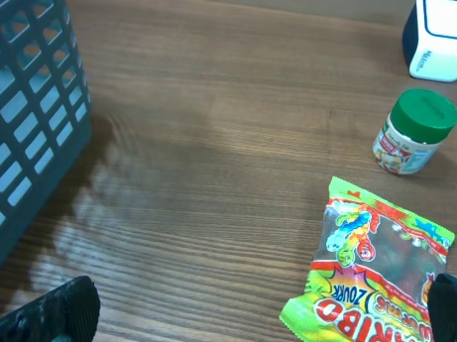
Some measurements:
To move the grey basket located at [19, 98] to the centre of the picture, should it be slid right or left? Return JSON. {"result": "right"}
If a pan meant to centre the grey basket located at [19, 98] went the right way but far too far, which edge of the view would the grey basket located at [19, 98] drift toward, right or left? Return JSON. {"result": "right"}
